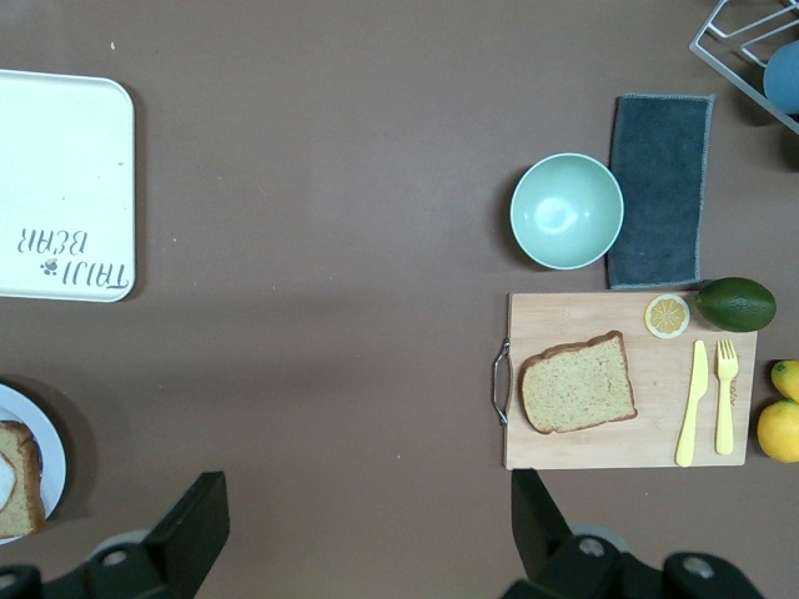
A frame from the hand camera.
Determine the vector, in mm, from the camera's origin to the bread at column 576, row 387, with components along x right, y down, z forward.
223, 111, 619
